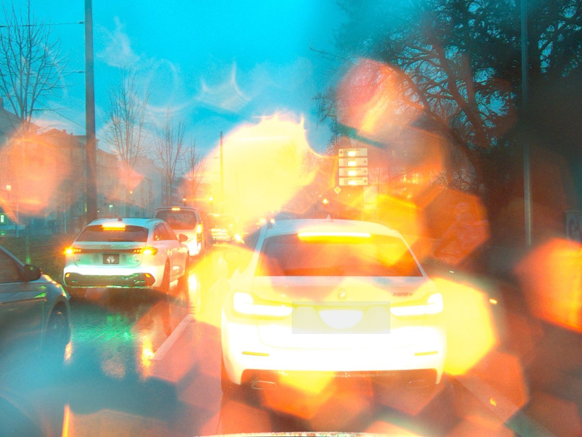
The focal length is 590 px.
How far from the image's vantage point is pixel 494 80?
565 inches

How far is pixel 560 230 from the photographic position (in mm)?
14007

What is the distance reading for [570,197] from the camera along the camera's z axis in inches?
532

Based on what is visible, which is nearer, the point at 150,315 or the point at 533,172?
the point at 150,315

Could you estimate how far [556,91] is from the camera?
13.9 m

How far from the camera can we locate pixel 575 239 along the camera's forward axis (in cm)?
1122

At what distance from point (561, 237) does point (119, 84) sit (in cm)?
1747

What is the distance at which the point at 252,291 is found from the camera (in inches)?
168

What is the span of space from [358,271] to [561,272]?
264 inches

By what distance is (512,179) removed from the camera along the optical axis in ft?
51.5

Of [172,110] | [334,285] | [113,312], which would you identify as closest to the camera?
[334,285]

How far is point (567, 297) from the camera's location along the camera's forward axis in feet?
31.2

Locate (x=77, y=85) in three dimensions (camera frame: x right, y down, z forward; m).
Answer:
(-5.25, -3.12, 14.38)

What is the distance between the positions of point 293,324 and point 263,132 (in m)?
32.0

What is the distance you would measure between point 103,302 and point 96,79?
35.2ft

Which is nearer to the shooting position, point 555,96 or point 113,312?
point 113,312

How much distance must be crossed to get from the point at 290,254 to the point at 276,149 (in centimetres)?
3187

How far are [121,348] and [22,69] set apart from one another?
7490mm

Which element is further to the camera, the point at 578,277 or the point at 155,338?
the point at 155,338

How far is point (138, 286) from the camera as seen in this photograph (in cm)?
1049

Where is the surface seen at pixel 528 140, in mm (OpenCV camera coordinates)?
(5776, -1802, 14312)

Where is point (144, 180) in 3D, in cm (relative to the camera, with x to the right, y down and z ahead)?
(-263, -65, 1049)

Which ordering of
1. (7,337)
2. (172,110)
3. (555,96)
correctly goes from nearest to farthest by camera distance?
(7,337) < (555,96) < (172,110)
